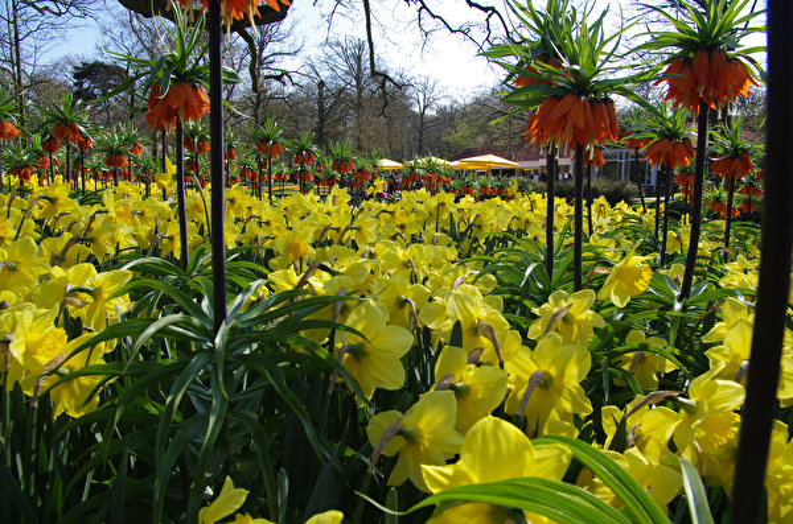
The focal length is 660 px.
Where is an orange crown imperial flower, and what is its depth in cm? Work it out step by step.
Position in the image: (706, 79)
Opposite edges: (656, 83), (751, 75)
Apparent span = √((751 - 656)² + (83 - 75)²) = 95 px
True span ≈ 14.7 cm
Distance from the camera = focal length · true span / apparent span = 660 · 14.7 / 95 = 102.1 cm
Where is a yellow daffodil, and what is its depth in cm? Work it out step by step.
Position in the image: (710, 425)
Opposite edges: (710, 481), (711, 367)
Apparent span = √((711 - 710)² + (481 - 367)²) = 114 px
True span ≈ 9.0 cm
Distance from the camera = focal length · true span / apparent span = 660 · 9.0 / 114 = 52.1 cm
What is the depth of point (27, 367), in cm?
59.5
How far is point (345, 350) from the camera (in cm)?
58.5
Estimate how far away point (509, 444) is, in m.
0.446
